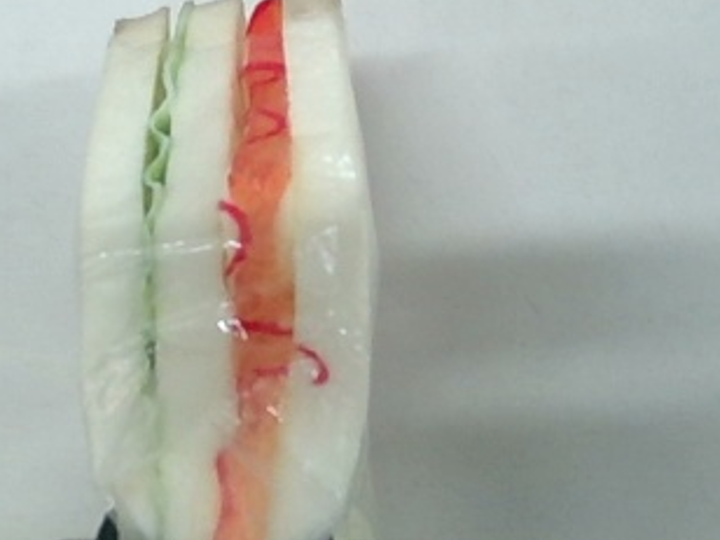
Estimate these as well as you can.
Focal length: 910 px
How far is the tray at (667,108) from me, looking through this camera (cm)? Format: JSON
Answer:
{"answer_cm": 26.1}
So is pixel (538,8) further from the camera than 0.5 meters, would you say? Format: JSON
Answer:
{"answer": false}
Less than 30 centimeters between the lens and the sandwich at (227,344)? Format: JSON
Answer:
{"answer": true}
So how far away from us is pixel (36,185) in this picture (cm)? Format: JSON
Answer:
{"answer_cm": 25.3}
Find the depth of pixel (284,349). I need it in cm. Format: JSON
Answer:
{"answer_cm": 13.0}
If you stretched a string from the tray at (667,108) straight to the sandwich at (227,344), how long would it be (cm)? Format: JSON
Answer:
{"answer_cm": 17.8}
